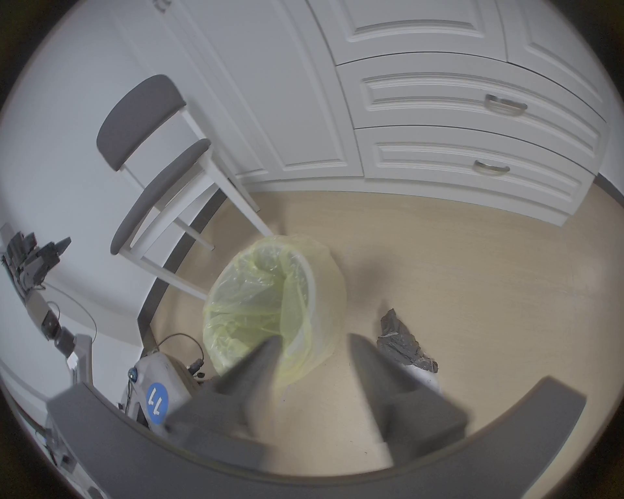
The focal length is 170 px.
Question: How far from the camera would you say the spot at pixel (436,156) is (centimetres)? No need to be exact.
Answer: 37

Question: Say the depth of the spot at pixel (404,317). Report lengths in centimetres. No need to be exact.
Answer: 36

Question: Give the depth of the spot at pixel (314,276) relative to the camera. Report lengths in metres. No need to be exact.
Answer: 0.25

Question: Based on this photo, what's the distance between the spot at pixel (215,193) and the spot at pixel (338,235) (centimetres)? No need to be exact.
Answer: 97

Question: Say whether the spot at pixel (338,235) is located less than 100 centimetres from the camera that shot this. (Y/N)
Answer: Y

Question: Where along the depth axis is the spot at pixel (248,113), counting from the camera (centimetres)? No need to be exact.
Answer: 49

